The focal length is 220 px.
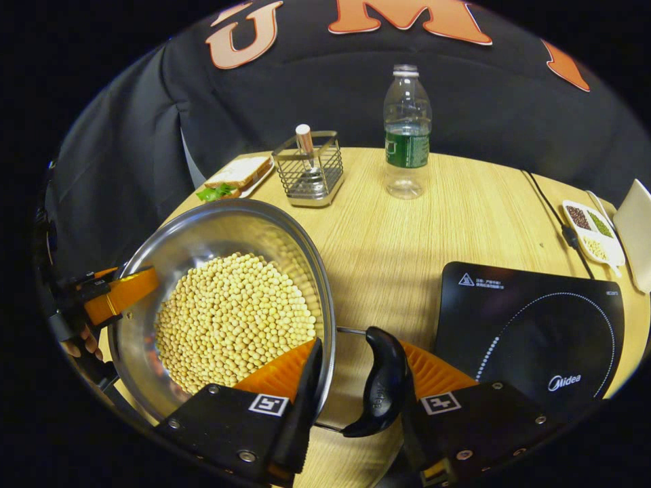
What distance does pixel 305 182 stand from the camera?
301mm

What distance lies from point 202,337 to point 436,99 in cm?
57.5

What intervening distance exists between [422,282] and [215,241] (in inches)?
9.15

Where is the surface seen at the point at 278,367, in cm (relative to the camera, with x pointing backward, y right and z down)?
(-9.9, -2.8, 7.6)

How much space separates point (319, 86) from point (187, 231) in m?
0.423

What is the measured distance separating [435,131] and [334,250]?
0.389 metres

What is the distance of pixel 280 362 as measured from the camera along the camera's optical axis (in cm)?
10.5

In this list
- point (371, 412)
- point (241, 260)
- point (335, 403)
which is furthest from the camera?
point (241, 260)

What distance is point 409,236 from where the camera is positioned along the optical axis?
248 millimetres

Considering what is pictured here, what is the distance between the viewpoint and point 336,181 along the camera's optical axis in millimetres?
320

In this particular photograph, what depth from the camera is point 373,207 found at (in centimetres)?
29.9

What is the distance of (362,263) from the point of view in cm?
23.4

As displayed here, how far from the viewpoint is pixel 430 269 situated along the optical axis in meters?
0.210

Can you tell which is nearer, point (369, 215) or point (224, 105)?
point (369, 215)

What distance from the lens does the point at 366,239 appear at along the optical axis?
0.847ft

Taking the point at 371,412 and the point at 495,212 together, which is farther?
the point at 495,212

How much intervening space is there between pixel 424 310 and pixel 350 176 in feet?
0.942

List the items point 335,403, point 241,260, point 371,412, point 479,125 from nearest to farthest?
point 371,412, point 335,403, point 241,260, point 479,125

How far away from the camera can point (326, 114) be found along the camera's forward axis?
0.422 m

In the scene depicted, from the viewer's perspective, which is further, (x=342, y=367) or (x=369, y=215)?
(x=369, y=215)

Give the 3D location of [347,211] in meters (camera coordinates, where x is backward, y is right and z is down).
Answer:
(-0.303, 0.031, -0.053)

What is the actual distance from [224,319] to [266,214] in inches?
4.97

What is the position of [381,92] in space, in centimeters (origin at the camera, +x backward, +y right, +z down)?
(-33.2, 10.1, -35.6)
